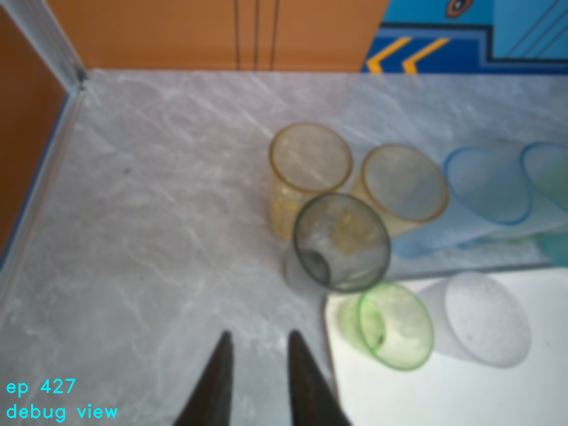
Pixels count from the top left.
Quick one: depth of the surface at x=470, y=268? 0.37 m
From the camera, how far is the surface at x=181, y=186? 0.36 m
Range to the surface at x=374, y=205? 0.23 m
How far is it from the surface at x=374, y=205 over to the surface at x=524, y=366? 0.29 m
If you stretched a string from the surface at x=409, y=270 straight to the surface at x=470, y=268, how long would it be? 0.09 m
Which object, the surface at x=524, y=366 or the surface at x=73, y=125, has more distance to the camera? the surface at x=73, y=125
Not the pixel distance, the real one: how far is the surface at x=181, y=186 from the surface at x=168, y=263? 0.11 m
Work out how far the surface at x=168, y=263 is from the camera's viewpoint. 0.31 m
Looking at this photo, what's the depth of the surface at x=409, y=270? 0.36 m
